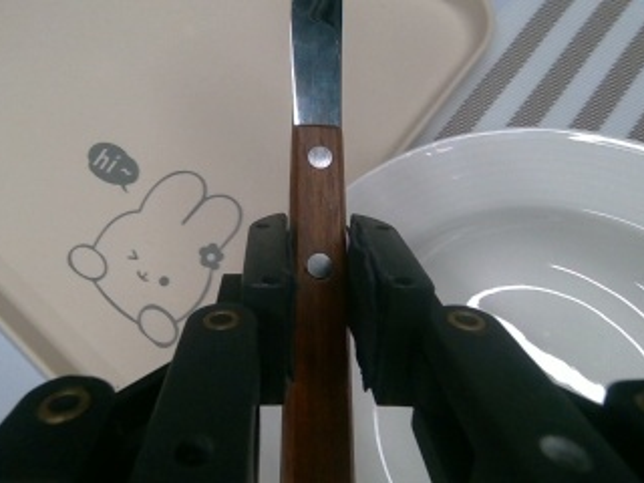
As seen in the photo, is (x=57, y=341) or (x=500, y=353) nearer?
(x=500, y=353)

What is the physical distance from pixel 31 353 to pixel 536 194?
0.688ft

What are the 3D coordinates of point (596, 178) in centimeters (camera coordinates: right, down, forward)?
(9.7, -2.3, 16.3)

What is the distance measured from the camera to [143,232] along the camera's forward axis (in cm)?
19.7

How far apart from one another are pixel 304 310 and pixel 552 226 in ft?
0.390

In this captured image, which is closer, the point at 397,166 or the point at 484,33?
the point at 397,166

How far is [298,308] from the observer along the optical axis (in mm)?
93

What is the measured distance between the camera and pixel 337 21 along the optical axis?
9.9cm

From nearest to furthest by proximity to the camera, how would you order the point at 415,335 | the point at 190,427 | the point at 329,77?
the point at 190,427 < the point at 415,335 < the point at 329,77

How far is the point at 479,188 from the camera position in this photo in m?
0.167

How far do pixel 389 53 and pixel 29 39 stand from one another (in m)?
0.202

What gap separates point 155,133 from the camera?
0.697 feet

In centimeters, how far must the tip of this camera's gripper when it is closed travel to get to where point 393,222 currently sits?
5.9

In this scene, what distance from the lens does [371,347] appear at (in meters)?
0.081

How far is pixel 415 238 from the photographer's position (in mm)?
165

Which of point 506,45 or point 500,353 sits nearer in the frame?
point 500,353

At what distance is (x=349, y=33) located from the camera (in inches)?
8.85

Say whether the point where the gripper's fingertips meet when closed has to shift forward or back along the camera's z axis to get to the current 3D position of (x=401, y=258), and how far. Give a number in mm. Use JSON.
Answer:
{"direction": "back", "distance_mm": 27}

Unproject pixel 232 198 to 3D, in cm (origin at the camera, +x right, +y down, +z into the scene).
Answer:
(-4.2, -2.0, 20.0)

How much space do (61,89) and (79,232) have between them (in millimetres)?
85

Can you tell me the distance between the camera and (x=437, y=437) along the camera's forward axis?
6.9 centimetres

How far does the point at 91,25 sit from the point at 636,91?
0.279 meters

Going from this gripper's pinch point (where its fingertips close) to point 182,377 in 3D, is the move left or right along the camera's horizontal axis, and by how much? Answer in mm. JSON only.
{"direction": "left", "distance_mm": 18}

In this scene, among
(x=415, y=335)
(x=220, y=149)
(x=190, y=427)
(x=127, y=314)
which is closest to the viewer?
(x=190, y=427)

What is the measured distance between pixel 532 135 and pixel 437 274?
0.061 m

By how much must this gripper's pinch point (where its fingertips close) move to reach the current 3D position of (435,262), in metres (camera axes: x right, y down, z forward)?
(0.044, 0.002, 0.058)

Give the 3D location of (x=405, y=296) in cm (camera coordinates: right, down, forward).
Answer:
(1.4, 0.9, 7.6)
